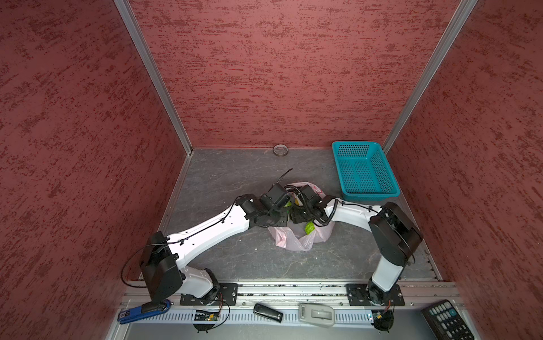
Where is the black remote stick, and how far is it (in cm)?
(259, 309), 68.9 cm
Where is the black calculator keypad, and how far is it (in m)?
(443, 319), 0.695 m
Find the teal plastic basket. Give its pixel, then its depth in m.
(365, 173), 1.130 m
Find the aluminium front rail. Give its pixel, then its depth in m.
(267, 294), 0.766 m
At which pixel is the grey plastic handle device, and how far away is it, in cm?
(323, 315), 69.4 cm
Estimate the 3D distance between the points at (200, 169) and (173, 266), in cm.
80.0
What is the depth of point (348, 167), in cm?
115.4
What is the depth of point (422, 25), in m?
0.781
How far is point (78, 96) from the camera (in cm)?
57.5
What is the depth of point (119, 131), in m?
0.725
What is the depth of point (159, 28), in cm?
78.7
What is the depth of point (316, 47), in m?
0.826
